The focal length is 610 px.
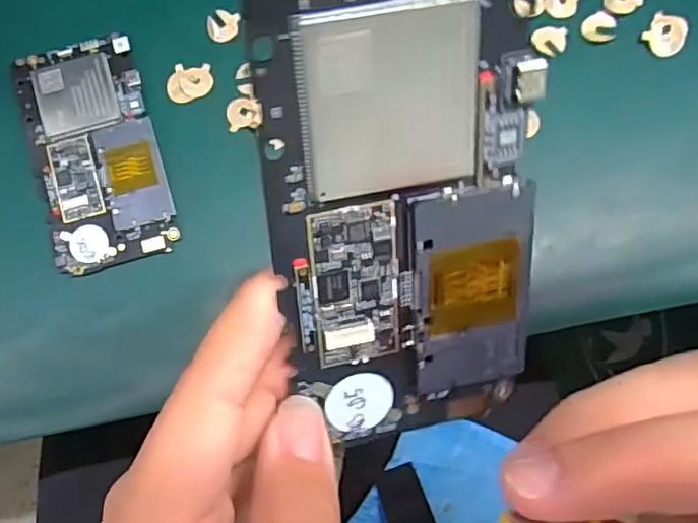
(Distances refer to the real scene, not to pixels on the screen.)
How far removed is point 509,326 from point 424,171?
0.176 ft

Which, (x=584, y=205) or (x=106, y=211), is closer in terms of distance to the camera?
(x=106, y=211)

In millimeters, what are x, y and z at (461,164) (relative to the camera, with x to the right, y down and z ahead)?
(25, -23, 153)

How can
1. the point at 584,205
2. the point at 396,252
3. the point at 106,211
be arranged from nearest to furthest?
the point at 396,252, the point at 106,211, the point at 584,205

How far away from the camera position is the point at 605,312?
0.330 m

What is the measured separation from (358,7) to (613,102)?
0.260 m

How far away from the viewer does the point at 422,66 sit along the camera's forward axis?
0.463 ft

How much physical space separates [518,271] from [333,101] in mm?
68

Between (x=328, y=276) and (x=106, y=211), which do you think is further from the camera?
(x=106, y=211)

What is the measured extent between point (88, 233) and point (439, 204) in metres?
0.213

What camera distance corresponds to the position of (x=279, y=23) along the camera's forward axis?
13.0cm

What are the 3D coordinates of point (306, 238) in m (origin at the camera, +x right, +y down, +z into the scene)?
(-0.012, -0.005, 0.151)

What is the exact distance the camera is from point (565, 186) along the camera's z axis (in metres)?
0.345

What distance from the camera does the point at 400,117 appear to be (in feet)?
0.474

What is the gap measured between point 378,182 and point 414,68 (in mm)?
26

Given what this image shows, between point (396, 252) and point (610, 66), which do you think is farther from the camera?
point (610, 66)

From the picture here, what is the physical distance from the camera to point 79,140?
1.011 feet

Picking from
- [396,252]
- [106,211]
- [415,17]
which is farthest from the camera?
[106,211]

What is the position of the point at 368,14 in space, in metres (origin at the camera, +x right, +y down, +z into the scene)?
(0.003, -0.052, 0.134)

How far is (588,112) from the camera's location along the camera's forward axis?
35.2 cm

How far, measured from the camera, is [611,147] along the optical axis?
35.1cm

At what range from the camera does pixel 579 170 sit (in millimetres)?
347

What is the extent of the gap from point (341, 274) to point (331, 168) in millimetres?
29
